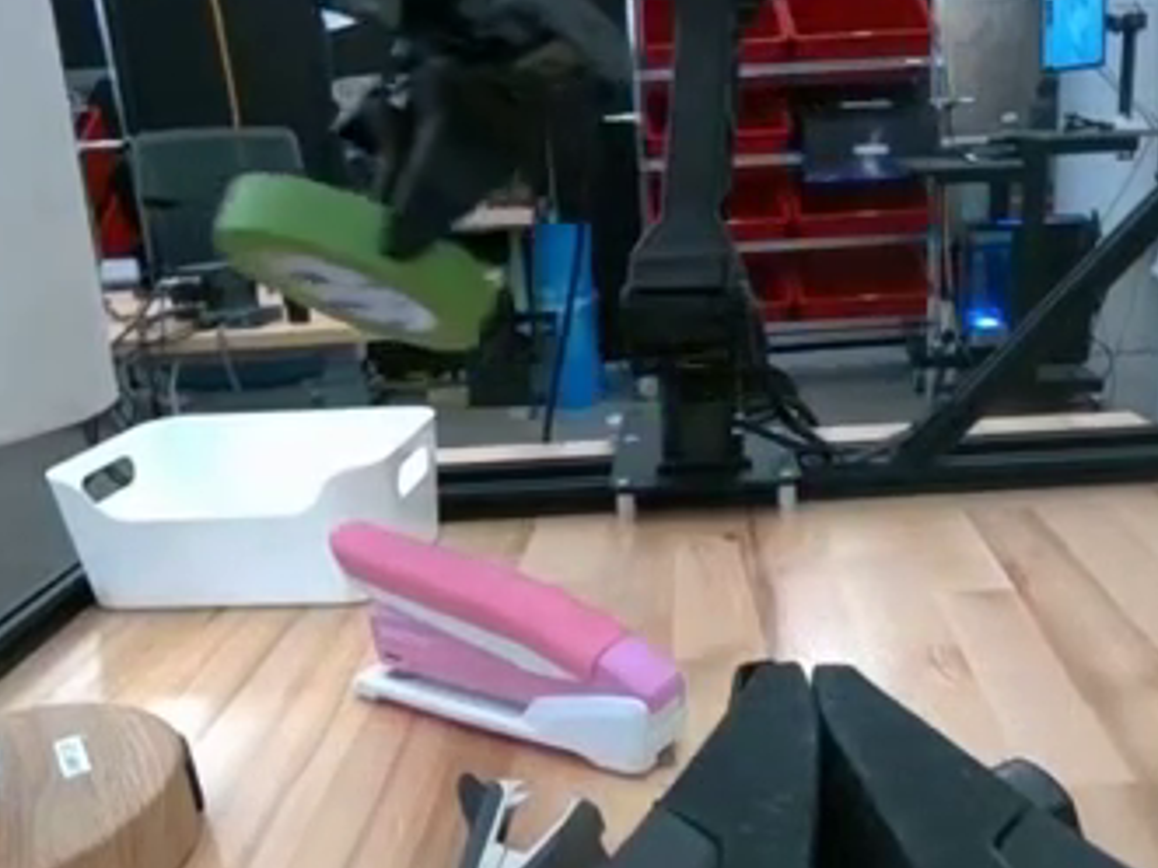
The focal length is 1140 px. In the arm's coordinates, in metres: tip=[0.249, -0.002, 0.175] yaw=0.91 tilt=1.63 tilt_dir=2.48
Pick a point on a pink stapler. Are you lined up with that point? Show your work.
Pink stapler: pixel (512, 659)
Going straight down, the gripper lands: below the picture
Error right in the picture ≈ -0.101 m
Error up in the picture ≈ 0.338 m
Picture right, in the arm's axes = (cos(yaw), sin(yaw)) = (cos(0.91), sin(0.91)) = (0.614, 0.790)
Picture up, in the arm's axes = (-sin(yaw), cos(yaw)) = (-0.790, 0.614)
Move = error right × picture right + error up × picture up = -0.101 × (0.614, 0.790) + 0.338 × (-0.790, 0.614) = (-0.329, 0.128) m
New position = tip + move = (0.249, -0.002) + (-0.329, 0.128) = (-0.080, 0.126) m
Length of the move = √((-0.329)² + 0.128²) = 0.353 m
Lined up (within 0.02 m)? 0.353 ≥ 0.02, so no
